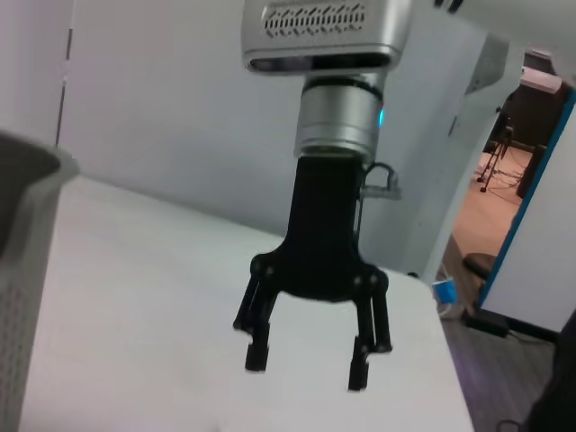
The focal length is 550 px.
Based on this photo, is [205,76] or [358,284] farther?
[205,76]

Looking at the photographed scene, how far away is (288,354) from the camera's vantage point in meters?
0.542

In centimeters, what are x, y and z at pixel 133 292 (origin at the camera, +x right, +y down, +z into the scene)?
(-15.4, 7.7, 57.1)

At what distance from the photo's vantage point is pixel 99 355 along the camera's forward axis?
0.466 meters

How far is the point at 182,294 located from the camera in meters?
0.593

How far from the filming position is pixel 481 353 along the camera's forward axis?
2.369 meters

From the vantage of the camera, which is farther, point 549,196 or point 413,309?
point 549,196

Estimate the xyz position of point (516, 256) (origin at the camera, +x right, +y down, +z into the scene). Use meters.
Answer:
(1.095, 0.172, 2.590)

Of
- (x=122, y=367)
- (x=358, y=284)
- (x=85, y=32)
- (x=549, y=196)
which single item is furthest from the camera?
(x=549, y=196)

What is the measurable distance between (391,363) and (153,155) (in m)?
0.482

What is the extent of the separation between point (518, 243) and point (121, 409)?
247.0 centimetres

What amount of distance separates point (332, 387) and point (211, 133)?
0.456 metres

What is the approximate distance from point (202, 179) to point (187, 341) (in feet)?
1.264

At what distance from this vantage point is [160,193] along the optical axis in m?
0.867

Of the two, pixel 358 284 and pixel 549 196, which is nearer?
pixel 358 284

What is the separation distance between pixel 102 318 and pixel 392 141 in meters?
0.521

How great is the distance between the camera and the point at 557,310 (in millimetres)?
2679

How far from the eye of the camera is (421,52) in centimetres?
80.1

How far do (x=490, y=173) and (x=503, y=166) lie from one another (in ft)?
0.401

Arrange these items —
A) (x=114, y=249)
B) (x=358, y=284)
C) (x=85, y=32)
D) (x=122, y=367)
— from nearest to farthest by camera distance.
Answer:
(x=358, y=284) < (x=122, y=367) < (x=114, y=249) < (x=85, y=32)

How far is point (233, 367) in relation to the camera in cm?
49.8

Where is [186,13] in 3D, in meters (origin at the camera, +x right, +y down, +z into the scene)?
(-0.133, -0.286, 0.769)

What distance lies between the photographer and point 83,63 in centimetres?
79.8
